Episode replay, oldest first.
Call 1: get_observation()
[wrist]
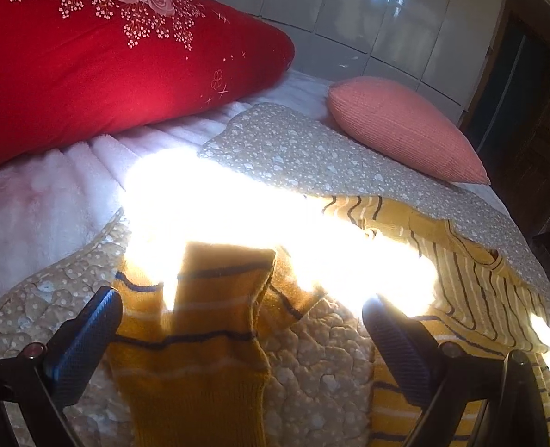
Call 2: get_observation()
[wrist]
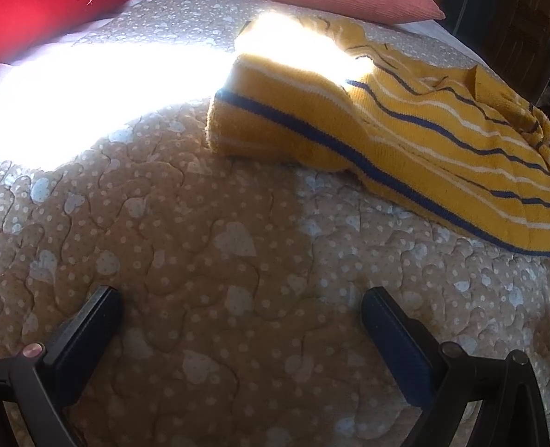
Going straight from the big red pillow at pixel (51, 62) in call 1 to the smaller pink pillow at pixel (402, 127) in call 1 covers 58.9 cm.
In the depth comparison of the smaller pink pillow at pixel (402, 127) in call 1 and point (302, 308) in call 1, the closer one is point (302, 308) in call 1.
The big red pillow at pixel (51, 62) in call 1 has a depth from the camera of 17.3 cm.
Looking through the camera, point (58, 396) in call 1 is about 4.9 cm away.
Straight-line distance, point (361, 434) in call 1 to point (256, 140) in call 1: 40.3 cm.
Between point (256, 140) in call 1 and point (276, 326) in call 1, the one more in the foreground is point (276, 326) in call 1.
